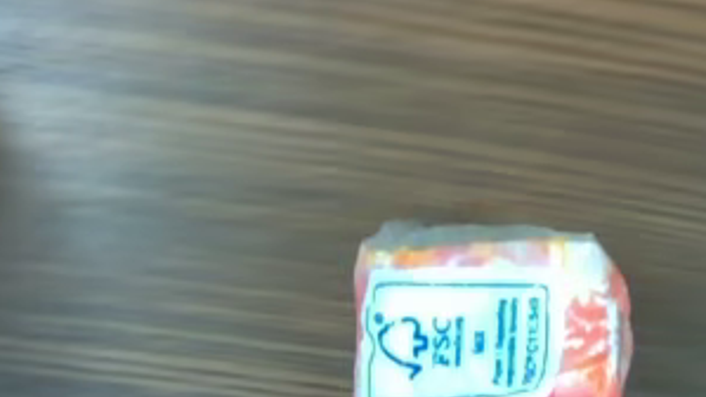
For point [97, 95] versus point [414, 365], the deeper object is point [97, 95].
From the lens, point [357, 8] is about 13.9 cm away.
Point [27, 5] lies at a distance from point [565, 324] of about 11.7 cm.
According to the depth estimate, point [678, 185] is 13.1 cm from the camera.
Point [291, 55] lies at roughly 14.0 cm from the camera.
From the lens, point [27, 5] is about 14.6 cm away.
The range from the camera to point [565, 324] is 6.8 cm.
